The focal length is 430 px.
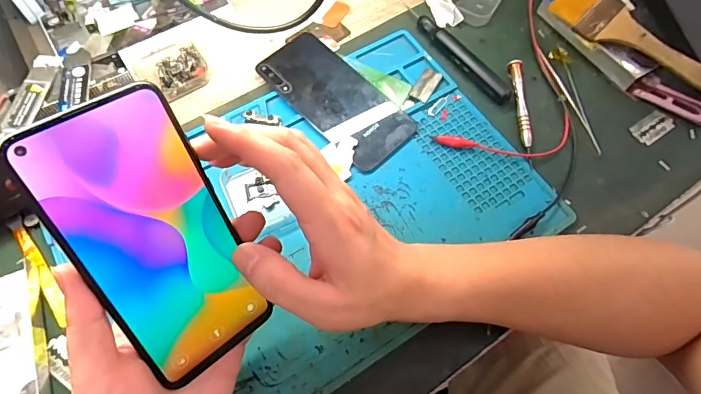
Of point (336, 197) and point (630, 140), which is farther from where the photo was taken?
point (630, 140)

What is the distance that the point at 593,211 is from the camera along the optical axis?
1.223 ft

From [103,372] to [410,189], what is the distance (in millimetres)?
257

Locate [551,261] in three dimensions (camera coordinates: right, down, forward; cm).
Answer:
(13.2, 4.2, 29.0)

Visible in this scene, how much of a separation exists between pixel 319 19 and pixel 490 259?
0.311m

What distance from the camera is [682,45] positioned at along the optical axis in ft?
1.460

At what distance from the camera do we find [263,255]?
228mm

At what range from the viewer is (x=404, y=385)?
31.3 cm

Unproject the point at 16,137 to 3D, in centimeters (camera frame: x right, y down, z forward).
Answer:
(-14.4, -2.6, 18.0)

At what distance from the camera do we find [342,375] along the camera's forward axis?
31.2 cm

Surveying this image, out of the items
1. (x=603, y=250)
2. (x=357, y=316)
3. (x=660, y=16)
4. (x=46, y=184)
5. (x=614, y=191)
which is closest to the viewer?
(x=46, y=184)

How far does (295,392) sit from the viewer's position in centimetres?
30.6

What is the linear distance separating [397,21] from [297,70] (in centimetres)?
12.9

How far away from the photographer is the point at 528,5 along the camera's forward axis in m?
0.461

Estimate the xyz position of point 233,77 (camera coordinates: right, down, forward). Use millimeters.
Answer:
(-115, -119, 420)

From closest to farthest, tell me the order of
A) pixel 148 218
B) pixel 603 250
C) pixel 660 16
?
pixel 148 218 → pixel 603 250 → pixel 660 16

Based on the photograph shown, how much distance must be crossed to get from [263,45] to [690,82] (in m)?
0.406

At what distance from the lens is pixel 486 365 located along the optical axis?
601mm

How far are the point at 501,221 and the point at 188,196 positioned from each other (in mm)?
251

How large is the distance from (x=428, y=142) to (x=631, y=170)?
18.3 centimetres

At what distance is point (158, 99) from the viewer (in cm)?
21.1

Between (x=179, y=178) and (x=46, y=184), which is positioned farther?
(x=179, y=178)

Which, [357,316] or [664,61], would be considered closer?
[357,316]
